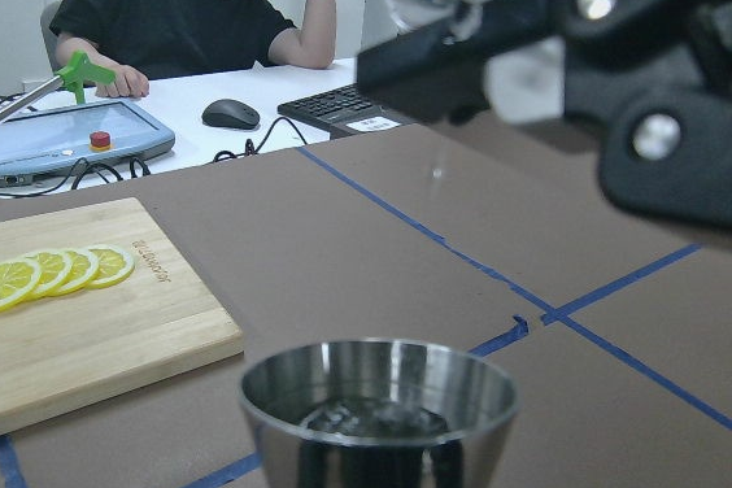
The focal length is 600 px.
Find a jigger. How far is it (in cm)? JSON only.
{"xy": [378, 447], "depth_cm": 9.0}
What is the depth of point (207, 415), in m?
0.374
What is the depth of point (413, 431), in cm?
13.2
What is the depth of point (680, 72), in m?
0.067
